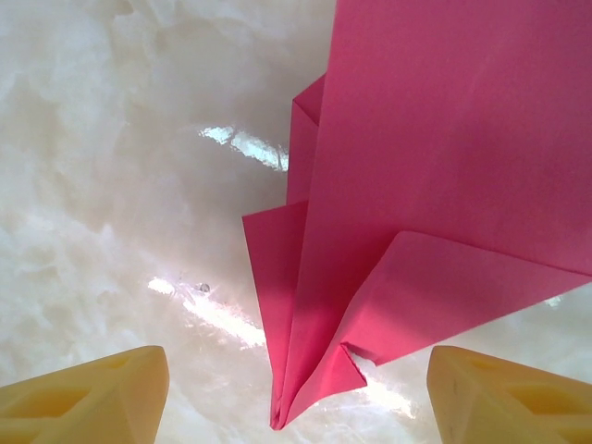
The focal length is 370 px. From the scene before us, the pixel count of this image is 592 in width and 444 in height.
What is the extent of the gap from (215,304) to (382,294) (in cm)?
6.5

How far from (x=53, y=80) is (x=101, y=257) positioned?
2.76 inches

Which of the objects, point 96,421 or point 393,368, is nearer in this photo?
point 96,421

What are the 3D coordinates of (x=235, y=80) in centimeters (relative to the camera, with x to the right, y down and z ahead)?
(-2.2, -5.2, 13.0)

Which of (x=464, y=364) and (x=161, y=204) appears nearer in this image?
(x=464, y=364)

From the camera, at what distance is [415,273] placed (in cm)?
13.2

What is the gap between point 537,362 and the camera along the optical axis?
133 millimetres

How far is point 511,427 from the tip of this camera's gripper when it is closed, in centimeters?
4.9

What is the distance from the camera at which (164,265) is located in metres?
0.144

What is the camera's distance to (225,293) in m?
0.143

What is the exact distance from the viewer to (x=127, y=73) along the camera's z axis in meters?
0.133

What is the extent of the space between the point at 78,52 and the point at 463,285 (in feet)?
0.543

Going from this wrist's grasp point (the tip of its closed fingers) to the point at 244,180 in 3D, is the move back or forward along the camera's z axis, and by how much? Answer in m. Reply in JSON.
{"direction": "forward", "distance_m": 0.042}

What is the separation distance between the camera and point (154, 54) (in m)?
0.131

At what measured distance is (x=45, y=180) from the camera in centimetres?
14.3

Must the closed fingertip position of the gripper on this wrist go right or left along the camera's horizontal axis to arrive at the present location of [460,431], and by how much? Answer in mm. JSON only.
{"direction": "right", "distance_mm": 34}

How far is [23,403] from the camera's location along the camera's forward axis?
2.57 inches

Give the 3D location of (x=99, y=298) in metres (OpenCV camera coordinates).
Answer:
(-0.081, 0.030, 0.149)

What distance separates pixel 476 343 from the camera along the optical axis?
135 millimetres

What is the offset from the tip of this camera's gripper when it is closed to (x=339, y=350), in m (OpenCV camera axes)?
(0.016, 0.012, 0.046)

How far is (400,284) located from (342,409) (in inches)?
2.26

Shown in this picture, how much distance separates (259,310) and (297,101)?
80mm

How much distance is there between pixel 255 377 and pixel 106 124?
115 millimetres

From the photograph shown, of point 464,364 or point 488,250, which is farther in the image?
point 488,250

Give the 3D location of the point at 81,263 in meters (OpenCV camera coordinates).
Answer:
(-0.088, 0.015, 0.147)
